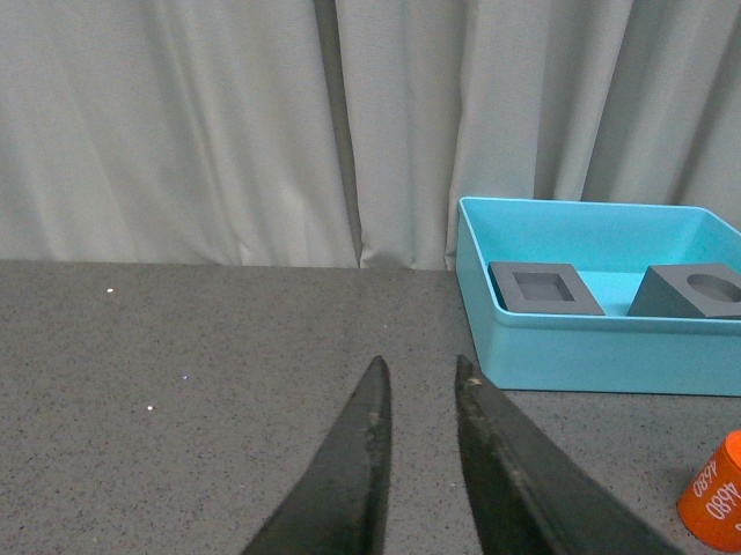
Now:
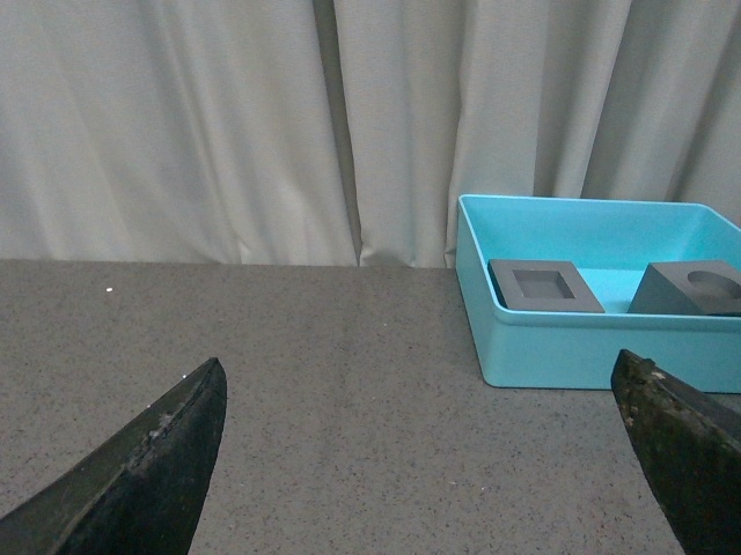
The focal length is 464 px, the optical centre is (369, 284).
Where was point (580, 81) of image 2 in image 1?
[581, 84]
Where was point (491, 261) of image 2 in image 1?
[491, 264]
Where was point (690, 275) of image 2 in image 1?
[690, 278]
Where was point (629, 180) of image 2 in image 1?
[629, 184]
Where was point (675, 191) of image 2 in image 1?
[675, 194]
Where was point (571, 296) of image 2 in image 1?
[571, 299]
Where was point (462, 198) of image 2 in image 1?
[463, 200]
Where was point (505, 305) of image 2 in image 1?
[505, 308]
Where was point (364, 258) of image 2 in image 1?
[364, 260]
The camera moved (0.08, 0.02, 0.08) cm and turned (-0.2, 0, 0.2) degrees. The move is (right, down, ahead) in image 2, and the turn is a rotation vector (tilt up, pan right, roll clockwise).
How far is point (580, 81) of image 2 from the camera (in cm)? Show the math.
Same point in image 1: (581, 84)
Lens distortion: small
With the camera's turn undone = (581, 84) rotated by (0.2, 0, -0.2) degrees = (581, 81)
Shift in x = 581 - 580 = 1 px, too small to triangulate
Estimated depth ≈ 51.4 cm
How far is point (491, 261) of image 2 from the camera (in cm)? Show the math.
Same point in image 1: (491, 264)
Lens distortion: small
With the camera's turn undone = (491, 264) rotated by (0.2, 0, -0.2) degrees = (491, 262)
Shift in y = 262 - 261 = 1 px, too small to triangulate
Estimated depth ≈ 49.1 cm
